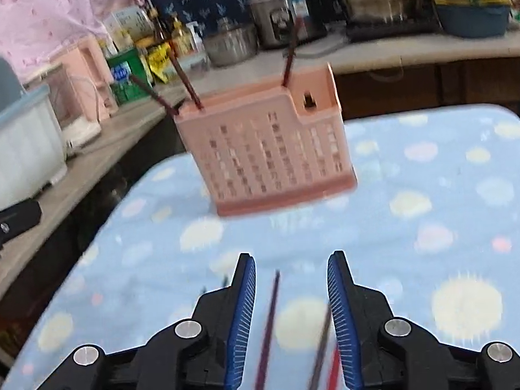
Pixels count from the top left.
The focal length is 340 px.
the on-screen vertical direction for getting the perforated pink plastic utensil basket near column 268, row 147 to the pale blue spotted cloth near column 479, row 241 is down
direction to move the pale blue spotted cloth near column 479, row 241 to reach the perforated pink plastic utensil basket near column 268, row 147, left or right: left
